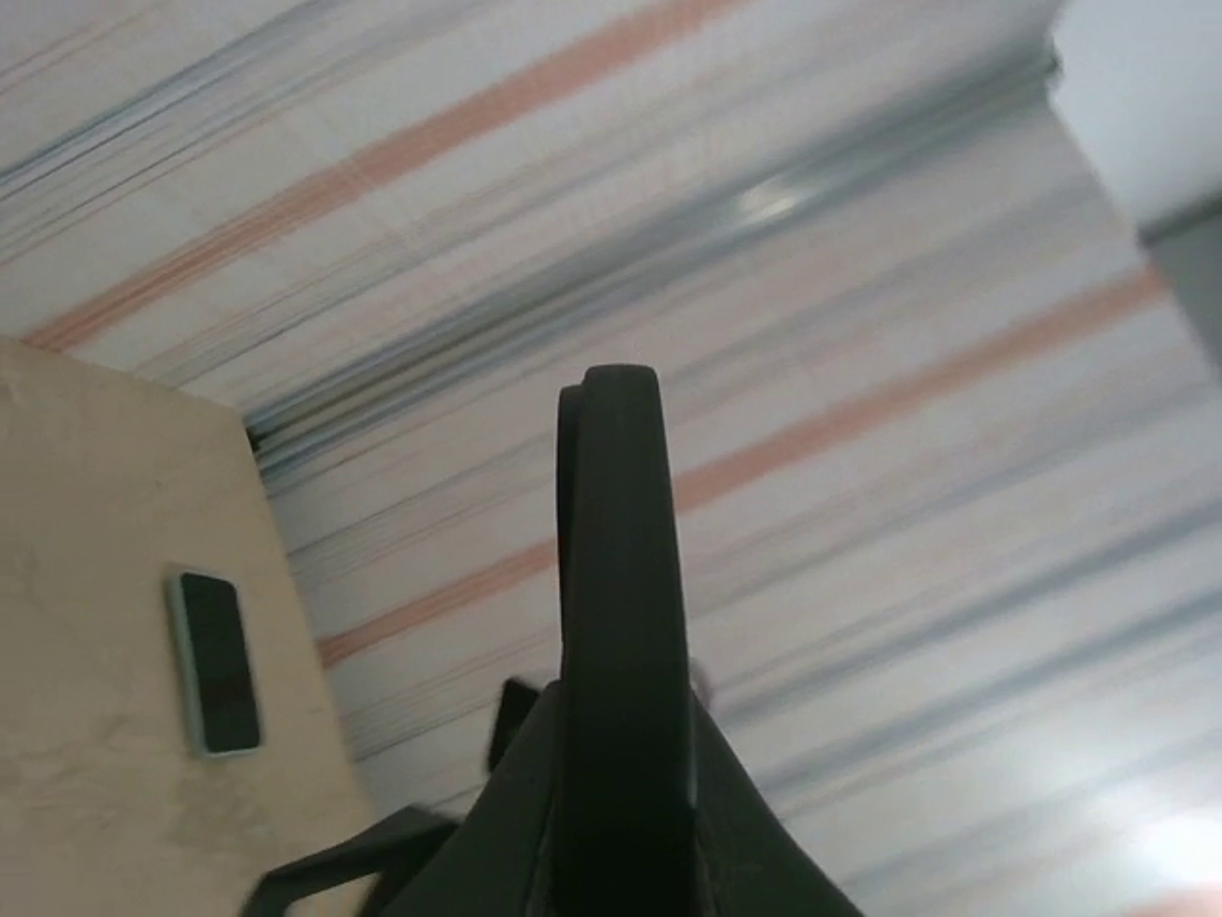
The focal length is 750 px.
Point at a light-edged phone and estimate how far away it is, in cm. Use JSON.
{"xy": [205, 610], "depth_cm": 61.0}
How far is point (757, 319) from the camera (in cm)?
80.4
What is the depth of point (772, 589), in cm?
76.0
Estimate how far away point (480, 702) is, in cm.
78.8
